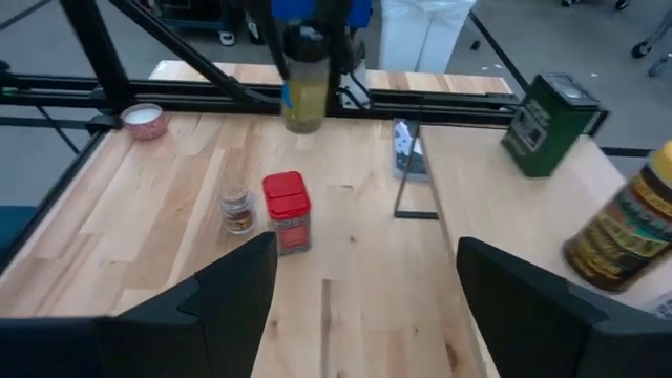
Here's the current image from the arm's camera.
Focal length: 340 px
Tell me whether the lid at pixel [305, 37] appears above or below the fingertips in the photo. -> above
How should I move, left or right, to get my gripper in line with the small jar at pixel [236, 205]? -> left
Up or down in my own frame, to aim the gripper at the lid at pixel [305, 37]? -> up
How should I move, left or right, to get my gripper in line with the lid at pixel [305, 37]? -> left
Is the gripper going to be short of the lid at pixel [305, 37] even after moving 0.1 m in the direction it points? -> yes
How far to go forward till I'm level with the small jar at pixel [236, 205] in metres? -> 0.279
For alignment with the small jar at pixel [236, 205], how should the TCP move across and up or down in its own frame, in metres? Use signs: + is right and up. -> [-0.132, -0.102]
